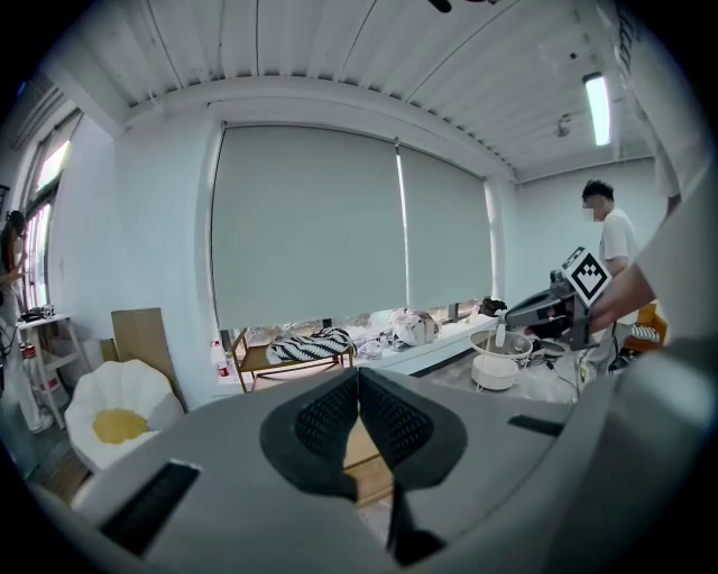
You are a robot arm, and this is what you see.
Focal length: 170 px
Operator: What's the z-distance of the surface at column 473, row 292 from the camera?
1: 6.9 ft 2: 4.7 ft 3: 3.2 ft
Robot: 1
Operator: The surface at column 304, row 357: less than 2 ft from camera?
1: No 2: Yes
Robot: 1
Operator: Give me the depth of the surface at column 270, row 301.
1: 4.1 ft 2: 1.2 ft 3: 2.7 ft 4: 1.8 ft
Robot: 1
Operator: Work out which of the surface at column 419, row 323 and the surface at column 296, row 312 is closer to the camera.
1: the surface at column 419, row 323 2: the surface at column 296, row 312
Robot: 2
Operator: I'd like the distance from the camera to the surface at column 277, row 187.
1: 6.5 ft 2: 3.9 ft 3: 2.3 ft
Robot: 2
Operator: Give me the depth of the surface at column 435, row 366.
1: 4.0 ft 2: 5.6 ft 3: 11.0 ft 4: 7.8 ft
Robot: 2
